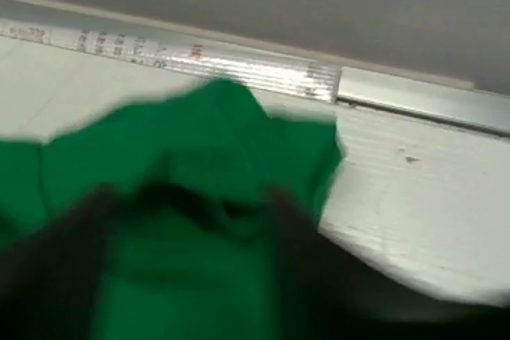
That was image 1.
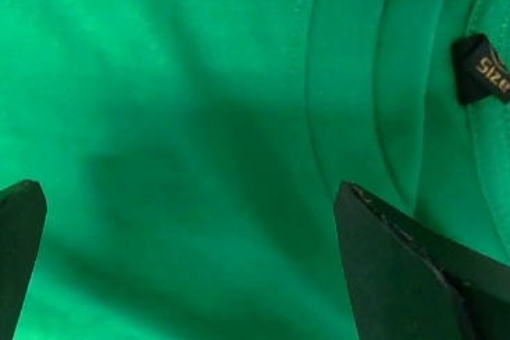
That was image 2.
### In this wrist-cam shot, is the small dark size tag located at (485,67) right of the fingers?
yep

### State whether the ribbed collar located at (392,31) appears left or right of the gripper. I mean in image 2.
Right, I think.

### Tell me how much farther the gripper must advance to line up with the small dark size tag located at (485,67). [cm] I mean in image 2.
The small dark size tag located at (485,67): 2.0 cm.

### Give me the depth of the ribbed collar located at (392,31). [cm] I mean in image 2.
The camera is 14.1 cm from the ribbed collar located at (392,31).

